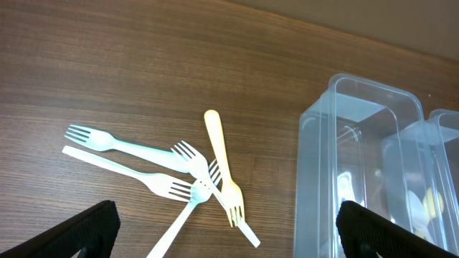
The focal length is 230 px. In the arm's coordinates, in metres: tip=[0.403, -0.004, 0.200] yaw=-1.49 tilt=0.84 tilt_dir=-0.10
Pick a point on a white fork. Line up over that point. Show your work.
White fork: at (168, 186)
Spot straight below the gripper: (193, 215)
Offset right in the picture: about -0.034 m
Offset up in the picture: about 0.033 m
Picture right, in the arm's axes = (cos(yaw), sin(yaw)) = (cos(-1.49), sin(-1.49)) = (0.081, -0.997)
Picture up, in the arm's axes = (-sin(yaw), cos(yaw)) = (0.997, 0.081)
Move = offset right * picture right + offset up * picture up = -0.034 * (0.081, -0.997) + 0.033 * (0.997, 0.081) = (0.030, 0.037) m
Target = tip + move = (0.403, -0.004) + (0.030, 0.037) = (0.433, 0.033) m
Distance to move = sqrt(0.030^2 + 0.037^2) = 0.048 m
Lined up already (within 0.02 m)? 0.048 >= 0.02, so no
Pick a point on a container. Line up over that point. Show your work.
Container: at (366, 163)
Spot straight below the gripper: (193, 215)
Offset right in the picture: about 0.267 m
Offset up in the picture: about 0.081 m
Picture right, in the arm's axes = (cos(yaw), sin(yaw)) = (cos(-1.49), sin(-1.49)) = (0.081, -0.997)
Picture up, in the arm's axes = (-sin(yaw), cos(yaw)) = (0.997, 0.081)
Move = offset right * picture right + offset up * picture up = 0.267 * (0.081, -0.997) + 0.081 * (0.997, 0.081) = (0.102, -0.260) m
Target = tip + move = (0.403, -0.004) + (0.102, -0.260) = (0.505, -0.264) m
Distance to move = sqrt(0.102^2 + (-0.260)^2) = 0.279 m
Lined up already (within 0.02 m)? 0.279 >= 0.02, so no
